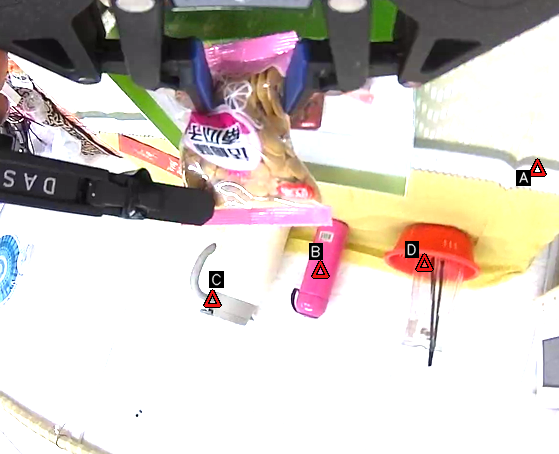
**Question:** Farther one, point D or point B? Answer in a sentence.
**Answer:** Point B is farther.

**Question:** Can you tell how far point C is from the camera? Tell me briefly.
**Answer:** Looks like 27.9 inches.

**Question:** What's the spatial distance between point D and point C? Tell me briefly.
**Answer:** 16.2 inches or so.

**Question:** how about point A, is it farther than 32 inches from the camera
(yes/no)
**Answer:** no

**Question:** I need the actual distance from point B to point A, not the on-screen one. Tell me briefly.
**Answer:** Around 17.9 inches.

